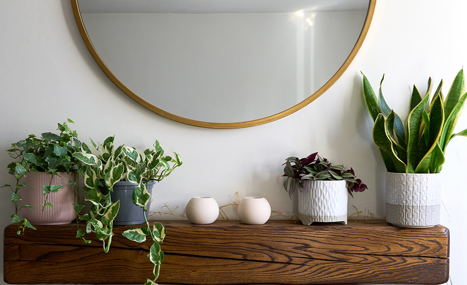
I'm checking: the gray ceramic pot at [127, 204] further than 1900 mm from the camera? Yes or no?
No
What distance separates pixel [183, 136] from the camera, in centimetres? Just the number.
117.1
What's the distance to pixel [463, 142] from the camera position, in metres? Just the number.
1.173
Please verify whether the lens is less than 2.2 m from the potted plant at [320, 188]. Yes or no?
Yes
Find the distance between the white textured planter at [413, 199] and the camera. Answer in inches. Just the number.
41.3
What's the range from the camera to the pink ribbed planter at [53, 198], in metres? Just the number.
1.042
